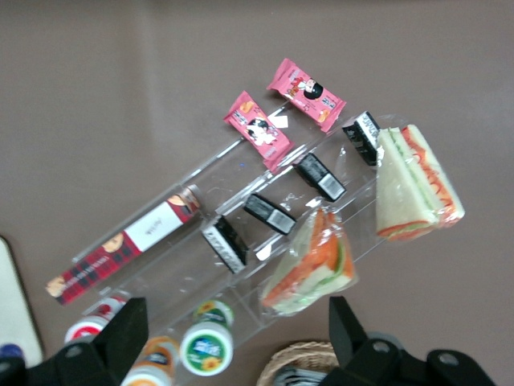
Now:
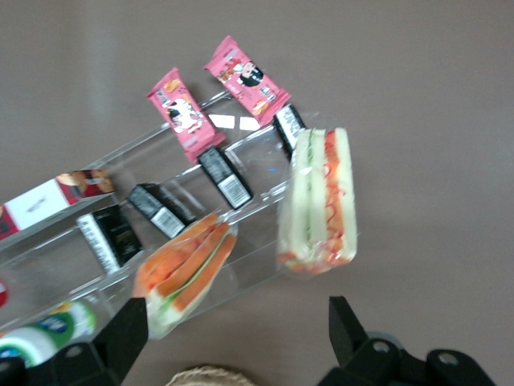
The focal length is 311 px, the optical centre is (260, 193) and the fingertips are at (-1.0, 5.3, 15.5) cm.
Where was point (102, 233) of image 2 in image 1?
[225, 240]
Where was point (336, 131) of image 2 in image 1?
[409, 127]
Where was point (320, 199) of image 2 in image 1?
[424, 179]
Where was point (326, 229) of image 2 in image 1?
[440, 200]
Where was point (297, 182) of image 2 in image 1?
[401, 169]
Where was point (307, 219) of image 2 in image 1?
[423, 195]
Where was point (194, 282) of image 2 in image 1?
[345, 257]
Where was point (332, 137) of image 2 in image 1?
[408, 133]
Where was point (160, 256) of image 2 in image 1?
[315, 243]
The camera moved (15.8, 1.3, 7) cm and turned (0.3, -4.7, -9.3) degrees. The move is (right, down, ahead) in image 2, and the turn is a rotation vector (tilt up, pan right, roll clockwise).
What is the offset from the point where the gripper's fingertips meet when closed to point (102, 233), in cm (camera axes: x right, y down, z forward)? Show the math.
In image 1: (225, 240)
Lens distortion: small
With the camera's turn undone = (225, 240) rotated by (-0.3, 4.7, 9.3) degrees = (243, 237)
Shift in x = 243 - 102 = 141 px
Pixels from centre = 243 - 260 = -17 px
Depth = (focal length × move right - pixels from centre × move ahead) / shift = (311 × 15.8 - (-17) × 7) / 141 = (4913.8 - (-119)) / 141 = 5032.8 / 141 = 35.7 cm
Right of the camera ≈ -18.3 cm
Down from the camera ≈ 4.7 cm
From the fingertips = (right, down, depth) - fingertips = (-18.3, 4.7, 35.7) - (-1.0, 5.3, 15.5) = (-17.3, -0.6, 20.2) cm
If I closed now, would that point be between the fingertips? no
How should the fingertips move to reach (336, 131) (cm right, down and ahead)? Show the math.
In image 1: (409, 127)
Lens distortion: small
With the camera's turn undone = (409, 127) rotated by (-0.3, 4.7, 9.3) degrees = (451, 154)
Shift in x = 451 - 336 = 115 px
Pixels from centre = 451 - 260 = 191 px
Depth = (focal length × move right - pixels from centre × move ahead) / shift = (311 × 15.8 - 191 × 7) / 115 = (4913.8 - 1337) / 115 = 3576.8 / 115 = 31.1 cm
Right of the camera = (x - centre x) × depth / focal length = (336 - 260) × 31.1 / 311 = 7.6 cm
Down from the camera = (y - centre y) × depth / focal length = (131 - 193) × 31.1 / 311 = -6.2 cm
From the fingertips = (right, down, depth) - fingertips = (7.6, -6.2, 31.1) - (-1.0, 5.3, 15.5) = (8.6, -11.5, 15.6) cm
If I closed now, would that point be between the fingertips? no
